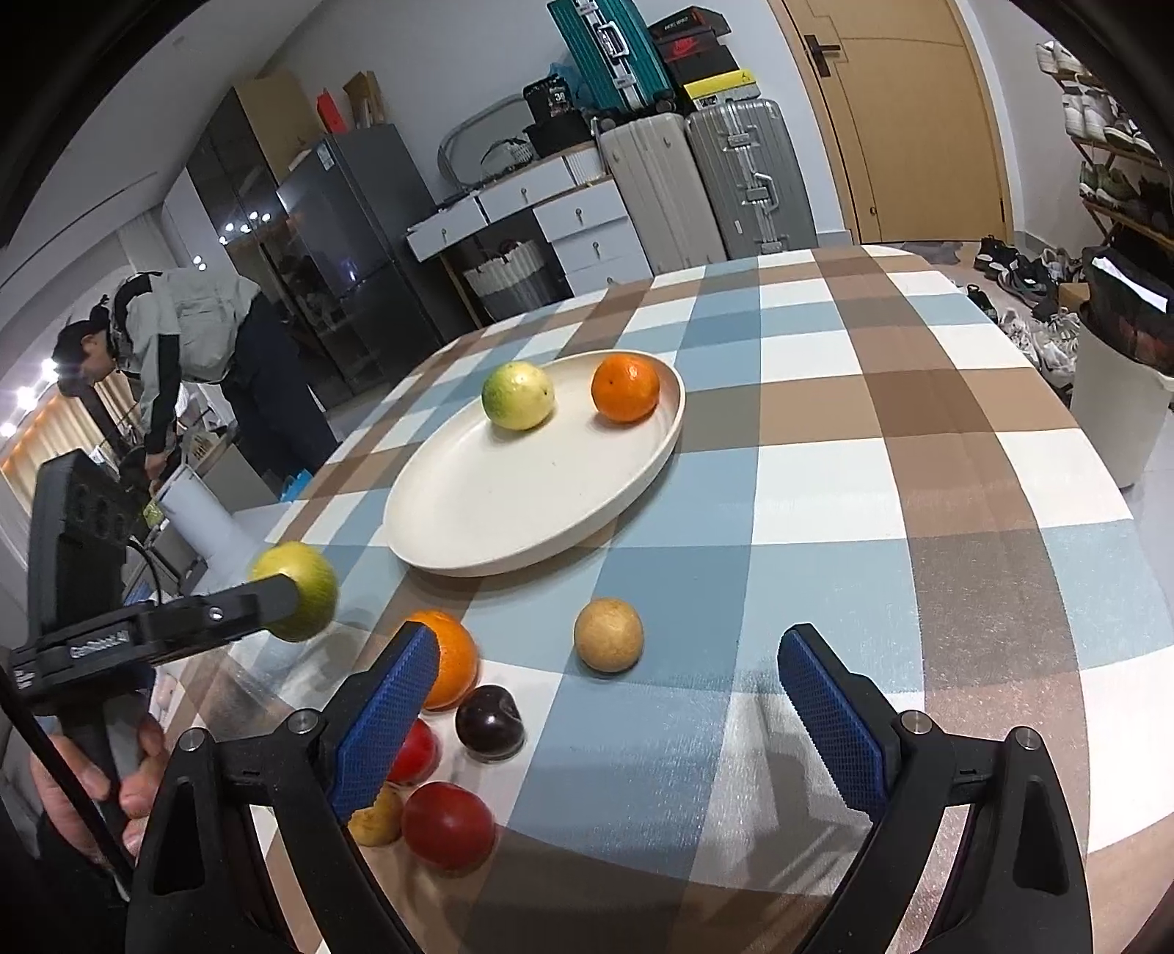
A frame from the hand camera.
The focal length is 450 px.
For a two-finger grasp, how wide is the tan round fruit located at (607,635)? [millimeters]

25mm

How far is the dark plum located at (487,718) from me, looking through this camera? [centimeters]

14.0cm

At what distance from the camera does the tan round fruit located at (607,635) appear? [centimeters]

14.8cm

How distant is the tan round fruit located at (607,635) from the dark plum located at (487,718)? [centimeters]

5.1cm

